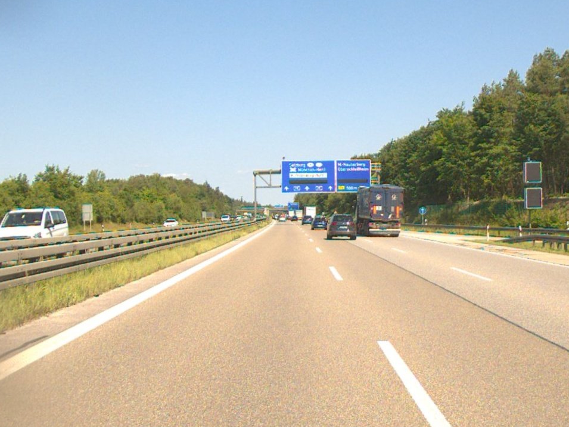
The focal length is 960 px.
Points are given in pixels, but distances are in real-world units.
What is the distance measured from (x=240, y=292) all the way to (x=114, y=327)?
239 inches

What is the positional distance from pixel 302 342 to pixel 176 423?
4571mm

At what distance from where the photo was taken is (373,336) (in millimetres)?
12182

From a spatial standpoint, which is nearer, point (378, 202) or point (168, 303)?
point (168, 303)

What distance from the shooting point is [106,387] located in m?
8.57

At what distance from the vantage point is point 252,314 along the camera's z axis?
1483 centimetres

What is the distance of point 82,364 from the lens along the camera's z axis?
9.87 meters

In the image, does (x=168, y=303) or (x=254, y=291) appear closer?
(x=168, y=303)

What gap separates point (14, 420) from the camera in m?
7.31

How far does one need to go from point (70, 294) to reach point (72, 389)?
8.01 metres

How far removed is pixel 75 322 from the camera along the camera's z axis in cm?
1367

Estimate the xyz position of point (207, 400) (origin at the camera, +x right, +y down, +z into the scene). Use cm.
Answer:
(-63, 146, 797)

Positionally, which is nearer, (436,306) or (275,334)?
(275,334)

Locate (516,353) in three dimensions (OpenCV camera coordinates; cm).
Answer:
(260, 150, 1064)

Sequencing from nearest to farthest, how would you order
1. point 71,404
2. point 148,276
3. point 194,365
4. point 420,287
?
1. point 71,404
2. point 194,365
3. point 420,287
4. point 148,276

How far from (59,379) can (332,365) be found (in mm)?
2686

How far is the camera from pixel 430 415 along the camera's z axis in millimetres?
7340

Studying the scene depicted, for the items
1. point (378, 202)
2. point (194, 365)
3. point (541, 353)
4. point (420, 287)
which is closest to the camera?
point (194, 365)

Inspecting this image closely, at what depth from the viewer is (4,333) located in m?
12.4

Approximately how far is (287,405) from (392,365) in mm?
2389

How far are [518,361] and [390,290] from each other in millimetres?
9466

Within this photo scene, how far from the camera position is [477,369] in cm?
952

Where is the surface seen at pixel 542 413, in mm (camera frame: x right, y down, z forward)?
(2002, 1478, 7371)
